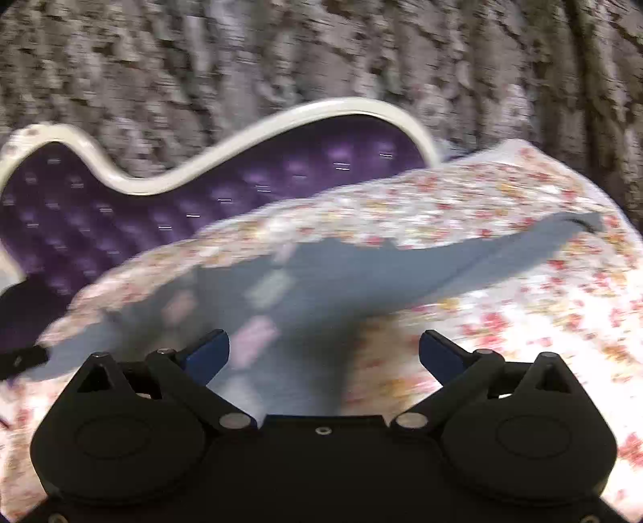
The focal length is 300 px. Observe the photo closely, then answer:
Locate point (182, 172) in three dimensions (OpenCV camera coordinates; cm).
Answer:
(-35.6, -22.9, 66.1)

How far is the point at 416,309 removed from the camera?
321 mm

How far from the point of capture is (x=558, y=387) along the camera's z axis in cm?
6.3

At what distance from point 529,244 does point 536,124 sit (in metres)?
0.445

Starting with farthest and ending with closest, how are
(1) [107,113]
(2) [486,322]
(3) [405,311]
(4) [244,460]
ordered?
(1) [107,113] → (3) [405,311] → (2) [486,322] → (4) [244,460]

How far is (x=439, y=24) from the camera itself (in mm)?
458

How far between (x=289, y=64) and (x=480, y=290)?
0.611 metres

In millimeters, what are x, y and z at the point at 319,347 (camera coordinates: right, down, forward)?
(-6, 85, 303)

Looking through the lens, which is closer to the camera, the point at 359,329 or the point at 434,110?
the point at 359,329

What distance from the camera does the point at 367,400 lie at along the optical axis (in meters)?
0.252

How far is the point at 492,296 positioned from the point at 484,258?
0.193ft

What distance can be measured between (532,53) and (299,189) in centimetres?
64.6

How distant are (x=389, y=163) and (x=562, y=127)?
0.432 meters

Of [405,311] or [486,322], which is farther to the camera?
[405,311]

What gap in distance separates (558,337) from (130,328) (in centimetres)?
60.8

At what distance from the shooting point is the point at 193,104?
0.584 m

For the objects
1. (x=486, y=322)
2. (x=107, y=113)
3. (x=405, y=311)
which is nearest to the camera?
(x=486, y=322)

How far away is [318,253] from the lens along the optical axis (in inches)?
17.57

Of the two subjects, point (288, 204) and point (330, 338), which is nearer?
point (330, 338)

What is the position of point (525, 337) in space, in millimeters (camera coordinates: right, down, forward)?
(206, 75, 253)

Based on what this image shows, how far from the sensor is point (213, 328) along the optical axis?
0.377 metres

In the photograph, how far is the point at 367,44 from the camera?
528 mm

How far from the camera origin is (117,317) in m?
0.451
